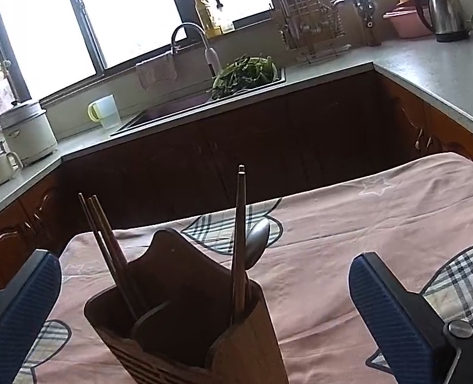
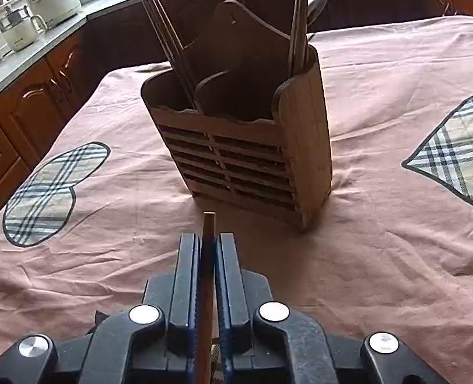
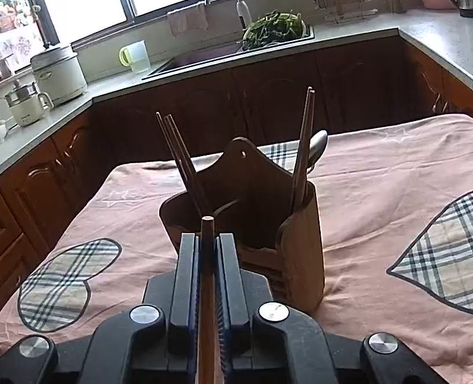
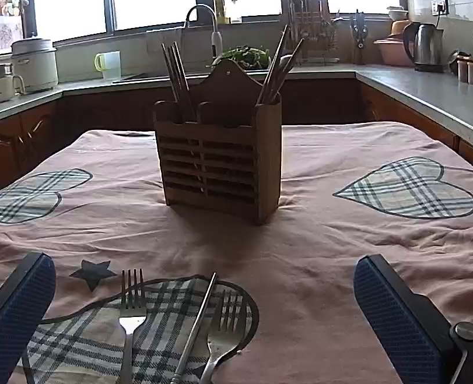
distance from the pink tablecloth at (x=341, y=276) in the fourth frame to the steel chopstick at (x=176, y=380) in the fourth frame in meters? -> 0.17 m
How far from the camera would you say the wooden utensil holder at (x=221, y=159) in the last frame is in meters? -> 0.42 m
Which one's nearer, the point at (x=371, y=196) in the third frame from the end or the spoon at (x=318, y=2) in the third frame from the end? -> The spoon at (x=318, y=2) in the third frame from the end
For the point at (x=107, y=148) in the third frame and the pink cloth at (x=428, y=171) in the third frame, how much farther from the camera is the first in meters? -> 1.20 m
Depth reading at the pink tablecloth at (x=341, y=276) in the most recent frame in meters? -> 0.31 m
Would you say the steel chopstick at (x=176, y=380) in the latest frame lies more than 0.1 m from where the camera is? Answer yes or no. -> Yes
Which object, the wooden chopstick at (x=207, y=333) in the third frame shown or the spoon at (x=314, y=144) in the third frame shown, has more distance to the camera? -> The spoon
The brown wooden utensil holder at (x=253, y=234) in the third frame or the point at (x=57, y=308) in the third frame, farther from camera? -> The point at (x=57, y=308) in the third frame
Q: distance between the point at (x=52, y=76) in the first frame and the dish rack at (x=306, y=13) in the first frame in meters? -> 1.75 m
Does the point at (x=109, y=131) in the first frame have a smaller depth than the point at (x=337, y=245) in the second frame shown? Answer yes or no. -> No
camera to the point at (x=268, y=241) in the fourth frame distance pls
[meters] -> 0.38 m
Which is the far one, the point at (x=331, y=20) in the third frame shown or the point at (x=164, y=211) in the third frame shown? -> The point at (x=331, y=20) in the third frame shown
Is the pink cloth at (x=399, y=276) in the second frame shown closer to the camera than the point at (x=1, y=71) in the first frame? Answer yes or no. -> Yes
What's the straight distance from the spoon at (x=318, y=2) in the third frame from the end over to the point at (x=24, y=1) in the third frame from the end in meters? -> 1.84 m
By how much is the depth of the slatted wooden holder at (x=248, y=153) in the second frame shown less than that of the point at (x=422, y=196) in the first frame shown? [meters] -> 0.21 m
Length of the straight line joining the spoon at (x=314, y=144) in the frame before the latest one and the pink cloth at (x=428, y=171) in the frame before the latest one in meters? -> 0.32 m
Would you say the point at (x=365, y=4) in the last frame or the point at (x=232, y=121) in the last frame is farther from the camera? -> The point at (x=365, y=4) in the last frame
